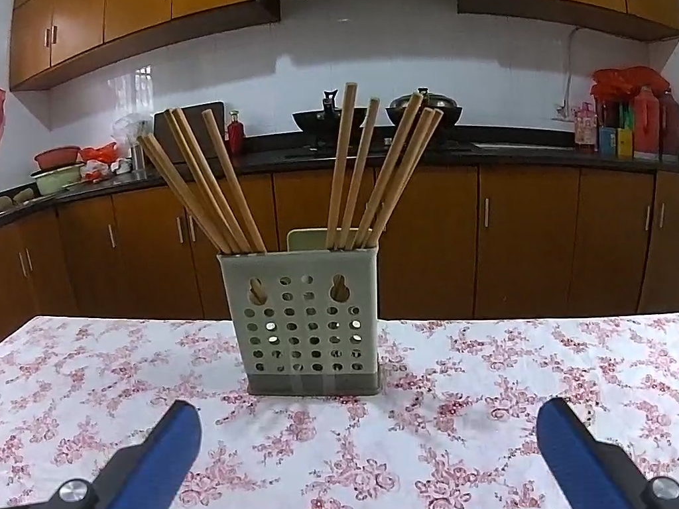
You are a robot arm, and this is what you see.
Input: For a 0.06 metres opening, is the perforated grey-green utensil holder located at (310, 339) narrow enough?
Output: No
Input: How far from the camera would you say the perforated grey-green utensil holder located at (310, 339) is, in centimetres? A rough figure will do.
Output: 36
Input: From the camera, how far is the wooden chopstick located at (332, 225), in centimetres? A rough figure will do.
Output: 31
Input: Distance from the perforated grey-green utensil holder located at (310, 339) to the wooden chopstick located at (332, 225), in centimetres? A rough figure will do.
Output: 11
